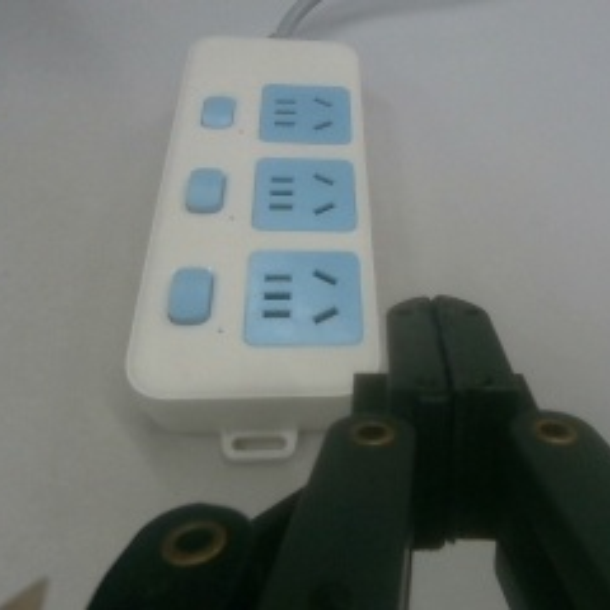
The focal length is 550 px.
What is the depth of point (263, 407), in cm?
15.4
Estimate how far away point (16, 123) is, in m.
0.229
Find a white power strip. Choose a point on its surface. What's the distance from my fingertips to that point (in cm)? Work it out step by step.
Where the fingertips would meet: at (426, 347), depth: about 11.2 cm
White power strip: at (255, 339), depth: about 15.7 cm
Ahead = object depth - fingertip depth = 15.7 - 11.2 = 4.5 cm
Right of the fingertips: about -4.5 cm
Down from the fingertips: about 0.1 cm
Straight-line distance = sqrt(ahead^2 + right^2 + down^2) = sqrt(4.5^2 + (-4.5)^2 + 0.1^2) = 6.4 cm
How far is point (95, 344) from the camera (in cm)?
18.1
